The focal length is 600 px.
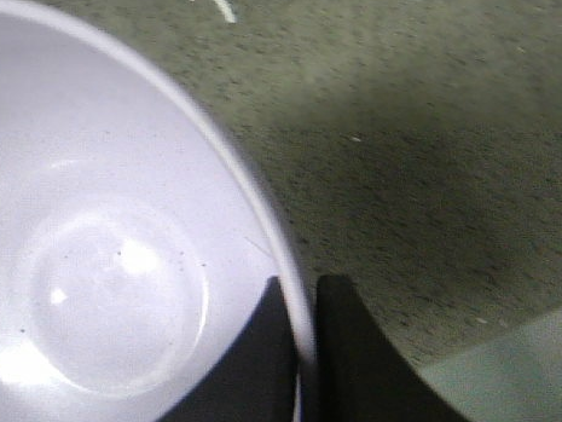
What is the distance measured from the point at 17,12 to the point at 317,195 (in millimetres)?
262

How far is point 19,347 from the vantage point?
0.556ft

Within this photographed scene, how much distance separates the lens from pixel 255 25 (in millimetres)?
405

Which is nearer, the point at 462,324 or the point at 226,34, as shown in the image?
the point at 462,324

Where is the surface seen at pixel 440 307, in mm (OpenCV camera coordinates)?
(91, 55, 342)

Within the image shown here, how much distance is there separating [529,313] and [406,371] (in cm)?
28.0

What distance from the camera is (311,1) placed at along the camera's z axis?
1.321 ft

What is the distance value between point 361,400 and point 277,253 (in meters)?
0.04

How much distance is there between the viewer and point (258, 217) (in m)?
0.10

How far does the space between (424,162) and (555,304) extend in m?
0.11

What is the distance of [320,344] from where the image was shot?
10.0 cm

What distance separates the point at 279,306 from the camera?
0.10m

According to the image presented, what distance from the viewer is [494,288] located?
13.39 inches

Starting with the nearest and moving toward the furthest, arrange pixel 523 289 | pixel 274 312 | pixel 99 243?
pixel 274 312 < pixel 99 243 < pixel 523 289

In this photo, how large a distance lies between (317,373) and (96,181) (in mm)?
86

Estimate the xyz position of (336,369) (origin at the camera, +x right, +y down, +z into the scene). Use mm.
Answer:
(8, 22, 85)

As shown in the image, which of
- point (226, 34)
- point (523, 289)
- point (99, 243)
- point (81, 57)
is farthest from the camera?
point (226, 34)

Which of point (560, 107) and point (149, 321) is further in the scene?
point (560, 107)

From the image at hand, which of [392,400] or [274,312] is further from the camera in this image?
[274,312]

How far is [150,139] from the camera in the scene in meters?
0.15

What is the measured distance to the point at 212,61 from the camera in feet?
1.32

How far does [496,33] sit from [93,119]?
1.005ft

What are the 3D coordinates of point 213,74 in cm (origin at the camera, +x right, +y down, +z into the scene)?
(-4.5, -9.2, 40.0)
